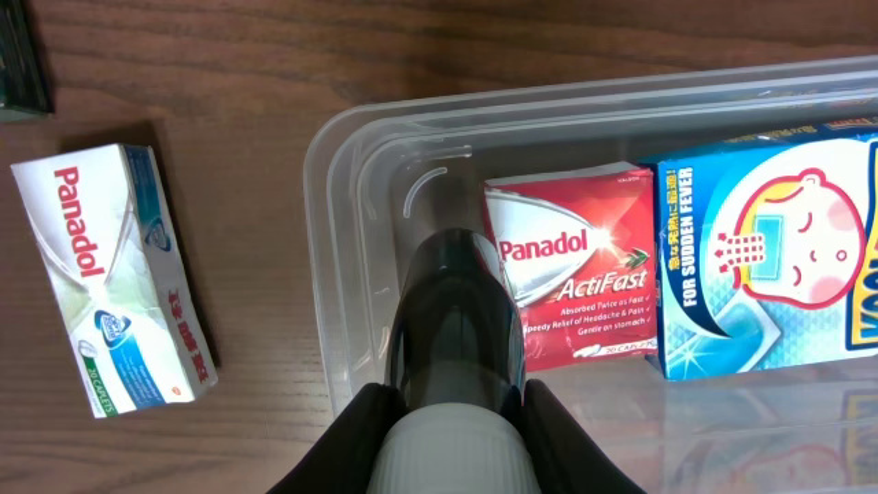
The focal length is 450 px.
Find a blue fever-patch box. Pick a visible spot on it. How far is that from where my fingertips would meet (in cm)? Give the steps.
Where the fingertips would meet: pixel (438, 405), depth ~ 9.5 cm
Blue fever-patch box: pixel (766, 231), depth ~ 19.0 cm
Forward = object depth - fingertip depth = 19.0 - 9.5 = 9.5 cm
Right of the fingertips ~ 14.0 cm
Down from the fingertips ~ -4.1 cm
Distance = sqrt(forward**2 + right**2 + down**2) = sqrt(9.5**2 + 14.0**2 + (-4.1)**2) = 17.4 cm
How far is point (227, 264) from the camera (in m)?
0.222
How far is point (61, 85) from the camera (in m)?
0.208
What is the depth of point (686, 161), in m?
0.184
